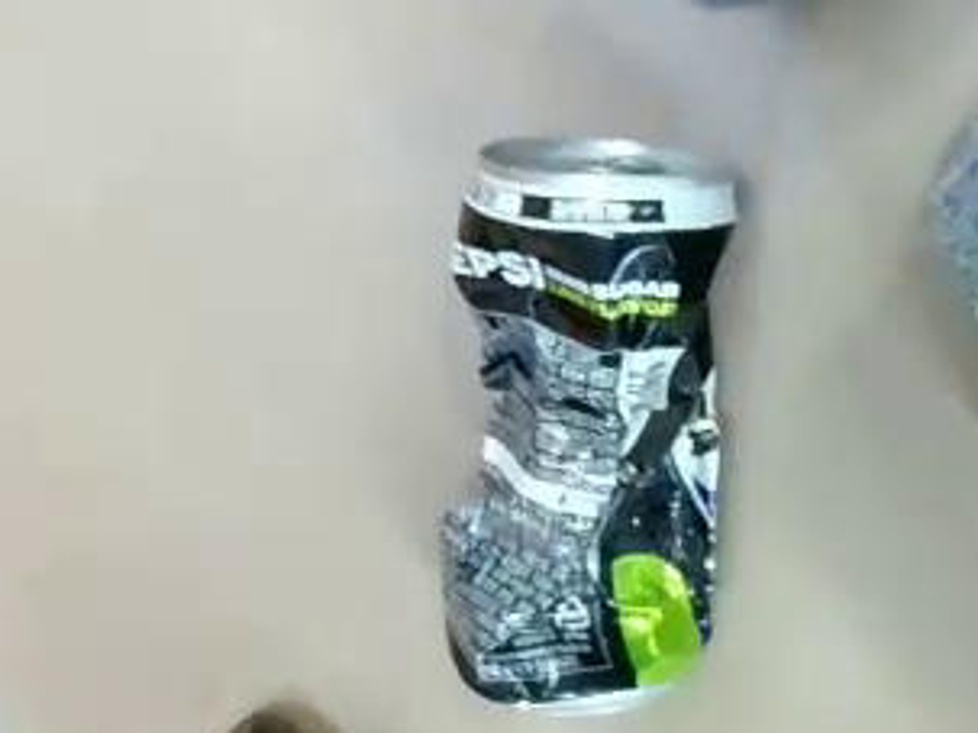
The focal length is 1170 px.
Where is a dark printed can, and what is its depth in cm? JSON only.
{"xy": [595, 240], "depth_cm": 21.3}
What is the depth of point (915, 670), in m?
0.296
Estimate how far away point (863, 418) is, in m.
0.271
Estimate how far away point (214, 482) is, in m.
0.312
